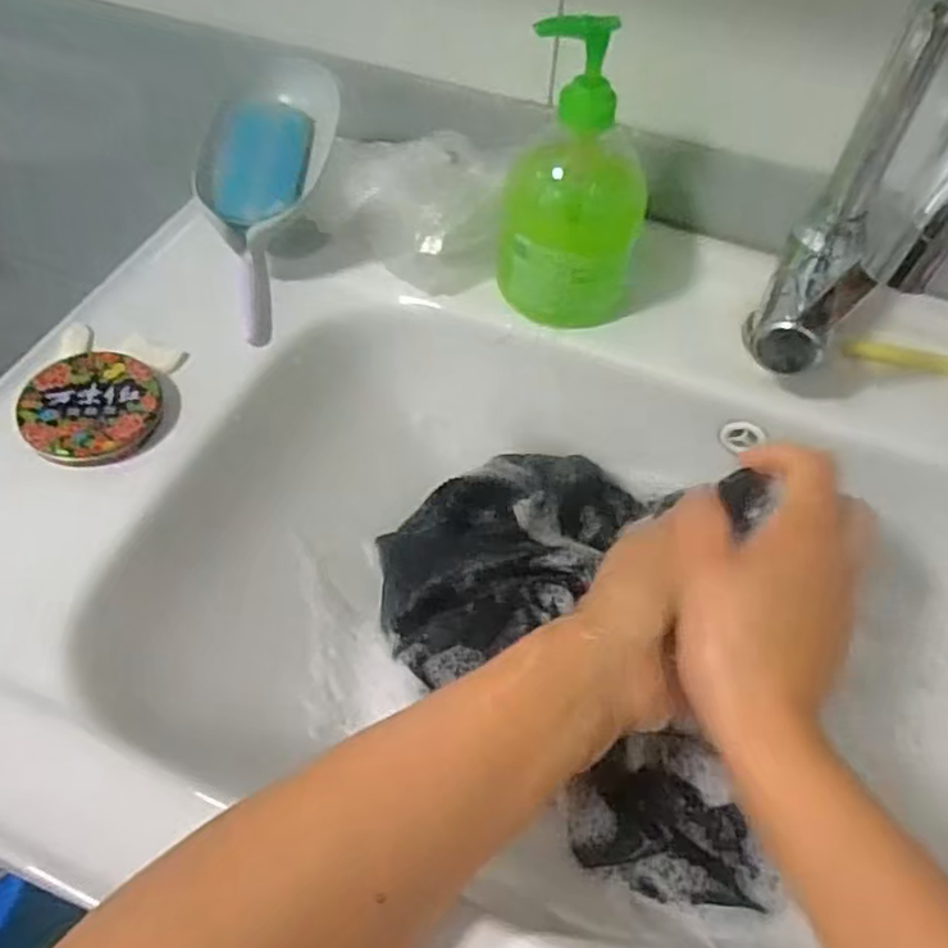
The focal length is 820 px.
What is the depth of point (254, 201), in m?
0.487
